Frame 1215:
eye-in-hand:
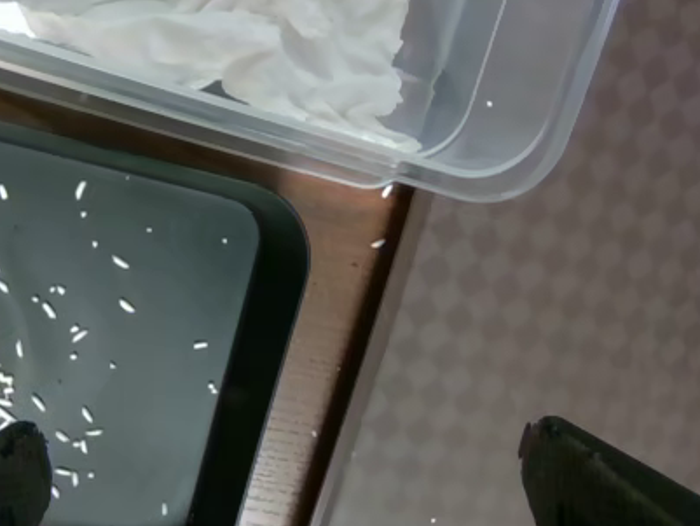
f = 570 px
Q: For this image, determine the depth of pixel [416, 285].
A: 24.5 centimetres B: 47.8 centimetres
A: A
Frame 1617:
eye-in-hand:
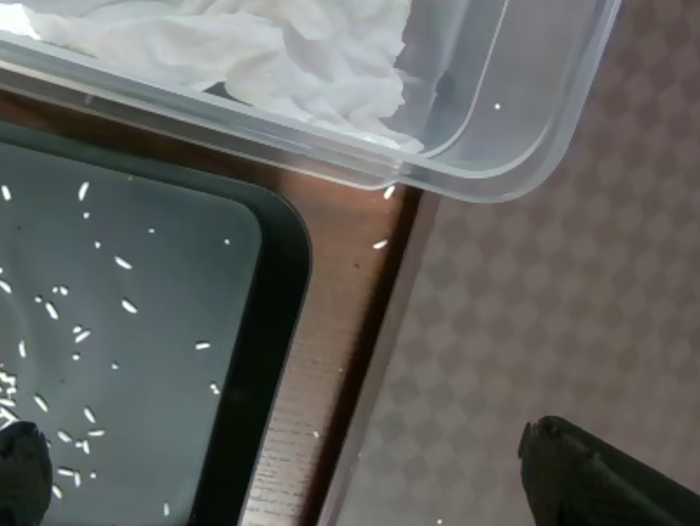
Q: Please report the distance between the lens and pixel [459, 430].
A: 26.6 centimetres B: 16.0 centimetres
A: A
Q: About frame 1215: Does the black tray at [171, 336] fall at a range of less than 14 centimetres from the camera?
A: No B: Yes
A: A
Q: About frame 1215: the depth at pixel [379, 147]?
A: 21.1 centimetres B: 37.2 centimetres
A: A
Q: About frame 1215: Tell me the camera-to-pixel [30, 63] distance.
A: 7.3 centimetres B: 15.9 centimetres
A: B
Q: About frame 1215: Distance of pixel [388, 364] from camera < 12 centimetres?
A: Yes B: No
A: B
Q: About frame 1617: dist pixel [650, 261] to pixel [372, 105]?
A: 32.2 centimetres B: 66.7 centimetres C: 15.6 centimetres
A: C
